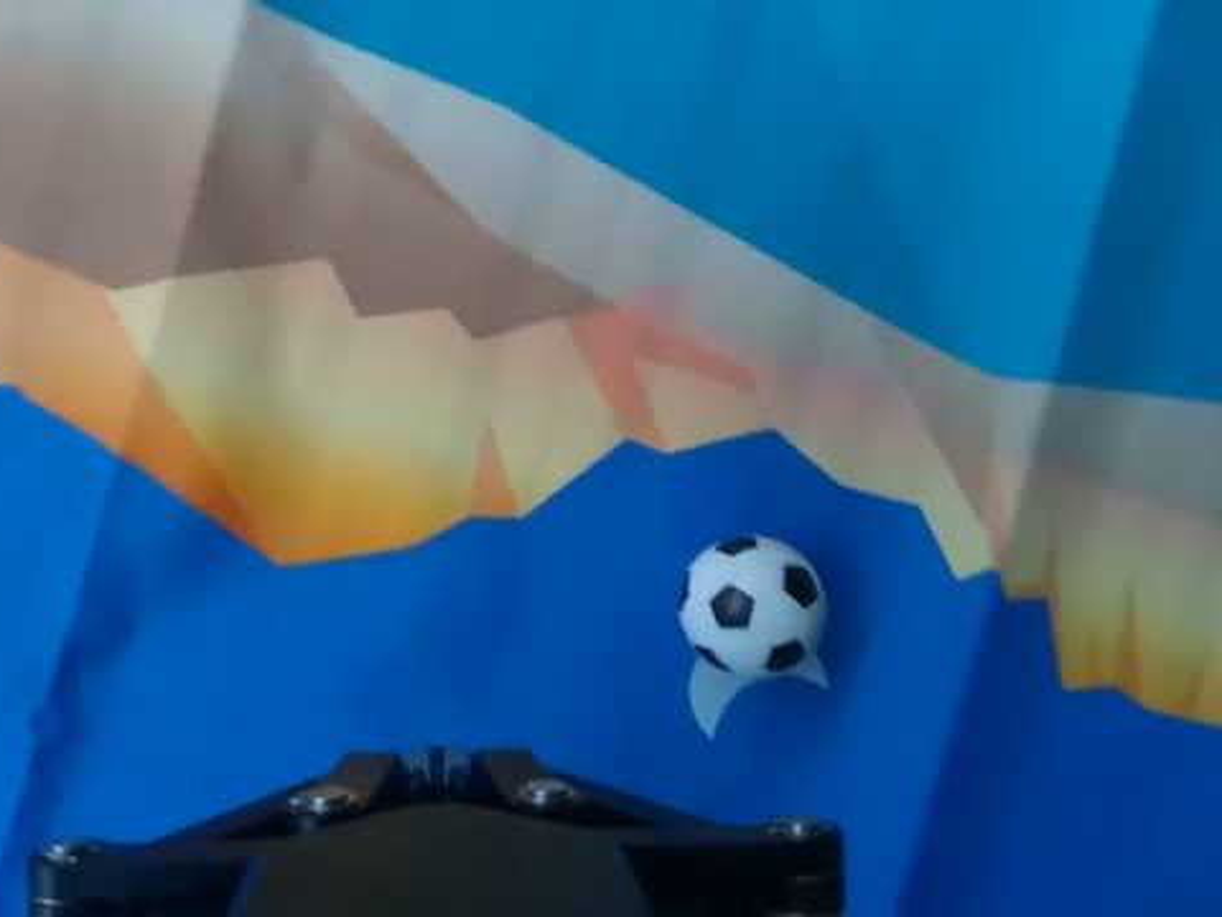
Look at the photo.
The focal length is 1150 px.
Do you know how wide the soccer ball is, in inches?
1.3 in
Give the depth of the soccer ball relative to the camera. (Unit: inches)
10.8 in
